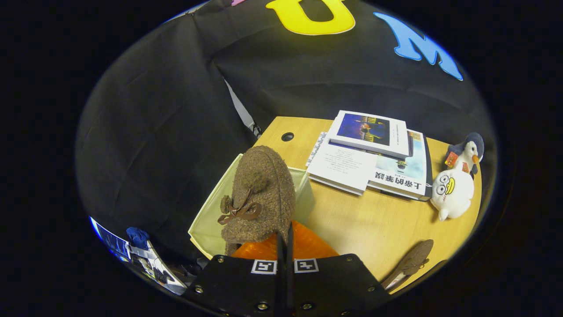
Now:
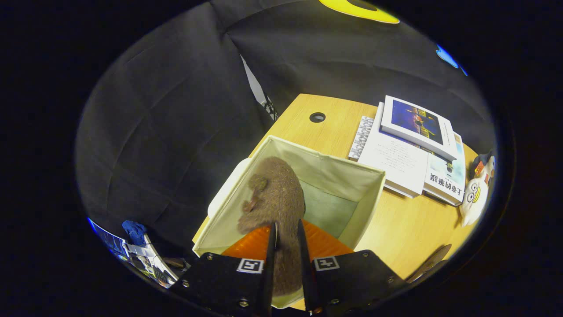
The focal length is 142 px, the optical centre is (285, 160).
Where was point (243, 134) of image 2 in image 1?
[233, 153]
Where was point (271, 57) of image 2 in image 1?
[250, 85]
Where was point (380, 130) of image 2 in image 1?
[329, 142]
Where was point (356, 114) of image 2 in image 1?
[319, 130]
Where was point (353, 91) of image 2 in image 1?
[319, 110]
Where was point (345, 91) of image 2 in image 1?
[313, 111]
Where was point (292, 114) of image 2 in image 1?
[268, 135]
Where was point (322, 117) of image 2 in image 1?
[291, 136]
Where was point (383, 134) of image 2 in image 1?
[332, 144]
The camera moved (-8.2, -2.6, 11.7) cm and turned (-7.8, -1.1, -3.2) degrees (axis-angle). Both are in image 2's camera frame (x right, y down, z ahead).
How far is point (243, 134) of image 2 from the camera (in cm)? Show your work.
In image 1: (233, 153)
Lens distortion: small
Corrected for the turn = (233, 153) rotated by (7.8, 1.1, 3.2) degrees = (236, 131)
Disparity in x = 236 - 243 = -7 px, too small to triangulate
Estimated depth ≈ 77.1 cm
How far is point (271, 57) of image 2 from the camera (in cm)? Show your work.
In image 1: (250, 85)
Lens distortion: too large to triangulate
Estimated depth ≈ 44.6 cm
